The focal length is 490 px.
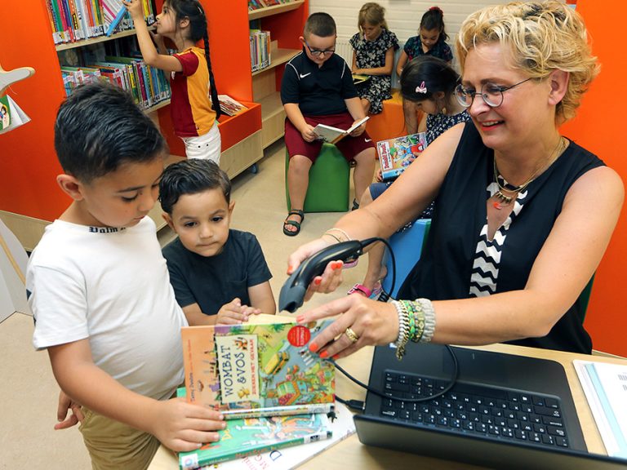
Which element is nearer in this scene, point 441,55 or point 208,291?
point 208,291

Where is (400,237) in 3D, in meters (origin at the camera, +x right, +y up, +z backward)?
(0.37, -0.01, -2.09)

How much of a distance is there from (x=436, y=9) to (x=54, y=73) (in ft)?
10.4

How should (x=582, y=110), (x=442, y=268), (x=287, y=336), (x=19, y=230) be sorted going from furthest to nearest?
(x=19, y=230) → (x=582, y=110) → (x=442, y=268) → (x=287, y=336)

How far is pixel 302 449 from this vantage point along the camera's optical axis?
83 centimetres

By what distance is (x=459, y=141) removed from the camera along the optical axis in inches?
52.6

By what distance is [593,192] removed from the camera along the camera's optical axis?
3.63 feet

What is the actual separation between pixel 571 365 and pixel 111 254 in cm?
97

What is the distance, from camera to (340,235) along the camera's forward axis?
3.94 feet

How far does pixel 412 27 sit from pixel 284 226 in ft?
8.34

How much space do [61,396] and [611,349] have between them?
2.06 meters

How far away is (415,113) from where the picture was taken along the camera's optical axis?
11.6 feet

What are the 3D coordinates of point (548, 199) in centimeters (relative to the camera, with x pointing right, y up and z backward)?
(56, 9, -117)

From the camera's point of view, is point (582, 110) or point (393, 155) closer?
point (582, 110)

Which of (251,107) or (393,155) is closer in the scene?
(393,155)

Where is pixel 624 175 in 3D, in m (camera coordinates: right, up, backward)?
(1.14, 0.22, -1.79)

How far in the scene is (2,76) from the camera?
1.88m

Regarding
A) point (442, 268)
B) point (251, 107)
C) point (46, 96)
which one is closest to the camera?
point (442, 268)

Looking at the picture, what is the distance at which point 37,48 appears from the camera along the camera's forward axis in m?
2.25

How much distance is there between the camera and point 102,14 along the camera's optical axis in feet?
8.76

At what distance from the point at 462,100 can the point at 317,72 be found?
2.28 m

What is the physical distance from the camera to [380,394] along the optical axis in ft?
2.95

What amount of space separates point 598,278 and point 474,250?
103 cm
